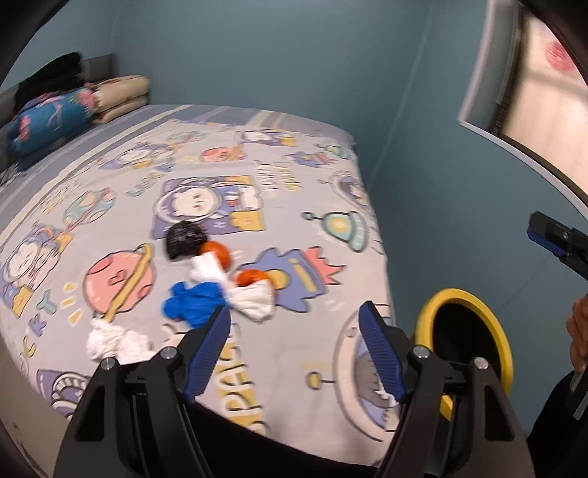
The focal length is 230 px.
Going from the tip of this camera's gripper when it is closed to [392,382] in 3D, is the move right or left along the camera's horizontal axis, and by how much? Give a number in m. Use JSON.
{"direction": "right", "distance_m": 0.037}

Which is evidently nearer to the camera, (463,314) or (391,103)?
(463,314)

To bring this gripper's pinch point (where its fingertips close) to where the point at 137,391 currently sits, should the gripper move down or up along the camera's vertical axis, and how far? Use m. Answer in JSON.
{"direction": "down", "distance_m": 0.018}

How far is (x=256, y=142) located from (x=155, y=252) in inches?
25.62

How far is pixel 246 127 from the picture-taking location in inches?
39.96

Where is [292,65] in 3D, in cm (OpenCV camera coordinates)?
(-1.4, -130.5, 120.4)

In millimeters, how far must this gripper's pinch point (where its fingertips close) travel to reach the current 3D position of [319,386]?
202

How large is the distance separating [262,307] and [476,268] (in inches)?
25.15

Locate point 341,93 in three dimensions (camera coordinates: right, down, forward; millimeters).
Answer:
(335, -1119, 1308)

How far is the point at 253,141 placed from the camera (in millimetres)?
851

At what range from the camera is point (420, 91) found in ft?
3.271

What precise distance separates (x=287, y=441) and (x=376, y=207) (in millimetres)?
1555

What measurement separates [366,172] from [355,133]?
348 millimetres

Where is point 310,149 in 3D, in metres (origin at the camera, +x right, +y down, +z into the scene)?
(0.069, -0.426, 0.889)

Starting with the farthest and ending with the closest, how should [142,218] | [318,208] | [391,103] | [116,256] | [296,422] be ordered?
1. [391,103]
2. [318,208]
3. [142,218]
4. [116,256]
5. [296,422]

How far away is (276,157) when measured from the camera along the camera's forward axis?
76.0cm

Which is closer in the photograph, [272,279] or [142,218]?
[272,279]

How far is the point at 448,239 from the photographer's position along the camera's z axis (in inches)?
27.41

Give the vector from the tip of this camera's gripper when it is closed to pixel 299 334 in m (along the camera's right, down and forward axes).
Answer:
(0.008, 0.091, 0.190)

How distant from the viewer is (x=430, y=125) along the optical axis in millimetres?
895

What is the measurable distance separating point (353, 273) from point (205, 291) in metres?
0.279

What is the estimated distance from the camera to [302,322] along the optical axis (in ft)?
1.100

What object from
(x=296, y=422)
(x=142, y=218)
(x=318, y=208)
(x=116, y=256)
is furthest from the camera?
(x=318, y=208)

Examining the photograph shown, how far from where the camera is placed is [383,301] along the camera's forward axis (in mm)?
405

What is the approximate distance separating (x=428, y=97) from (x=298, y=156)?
0.918m

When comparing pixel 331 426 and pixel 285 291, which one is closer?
pixel 331 426

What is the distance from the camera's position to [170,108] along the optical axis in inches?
50.11
